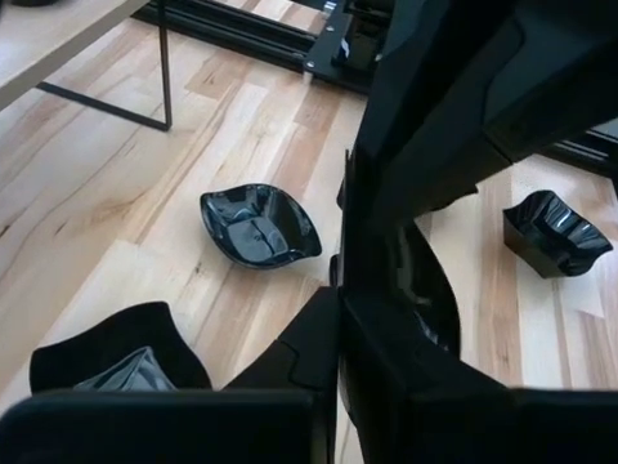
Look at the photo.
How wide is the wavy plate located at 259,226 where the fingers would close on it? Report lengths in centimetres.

8.4 cm

